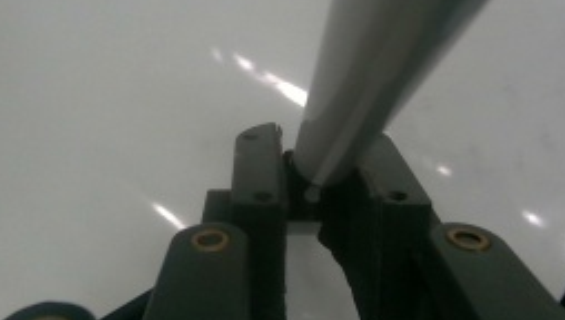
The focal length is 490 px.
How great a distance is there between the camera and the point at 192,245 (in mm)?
72

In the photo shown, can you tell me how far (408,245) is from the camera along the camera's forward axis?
0.08 metres

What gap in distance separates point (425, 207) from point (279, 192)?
2.4cm

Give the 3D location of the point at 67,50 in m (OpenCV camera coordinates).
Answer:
(-0.085, -0.043, 0.185)

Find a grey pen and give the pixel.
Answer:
[417,5]

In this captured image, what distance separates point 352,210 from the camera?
0.299 ft

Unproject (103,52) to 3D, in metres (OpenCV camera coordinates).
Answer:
(-0.070, -0.042, 0.183)

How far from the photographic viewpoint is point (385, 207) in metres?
0.08

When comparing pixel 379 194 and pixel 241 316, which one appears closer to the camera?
pixel 241 316

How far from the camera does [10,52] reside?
19.0 cm

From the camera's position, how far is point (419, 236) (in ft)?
0.26

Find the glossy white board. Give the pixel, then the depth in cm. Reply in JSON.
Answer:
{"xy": [18, 72], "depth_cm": 19.0}

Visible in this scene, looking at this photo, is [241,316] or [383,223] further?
[383,223]

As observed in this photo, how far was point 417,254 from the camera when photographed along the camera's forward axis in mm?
78

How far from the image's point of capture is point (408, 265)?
0.261 ft
